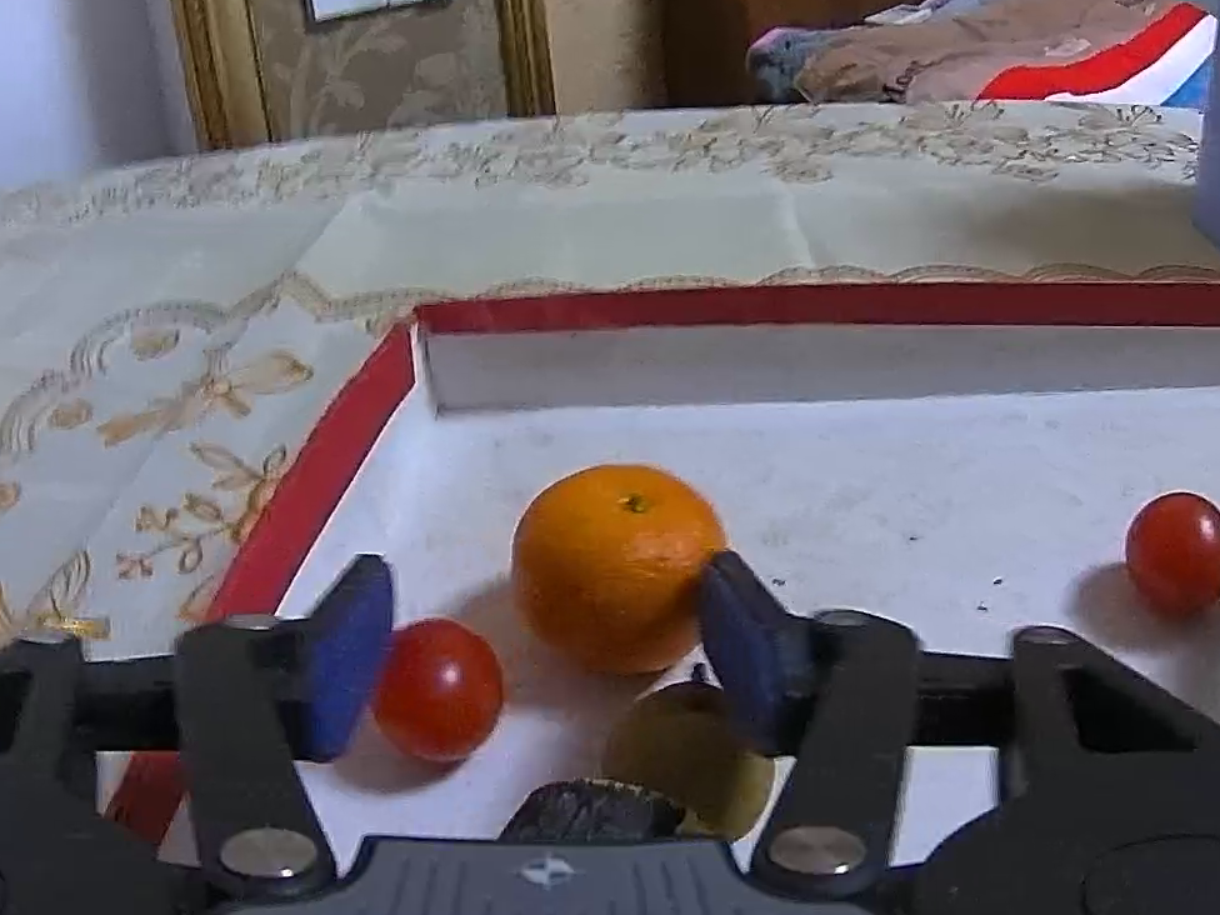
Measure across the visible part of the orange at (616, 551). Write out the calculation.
Physical span ≈ 4.2 cm
Endpoints: (576, 666), (648, 465)
Span in pixels = √((648 - 576)² + (666 - 465)²) = 214 px
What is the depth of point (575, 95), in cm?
111.4
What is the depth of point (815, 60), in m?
1.018
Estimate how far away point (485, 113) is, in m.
1.010
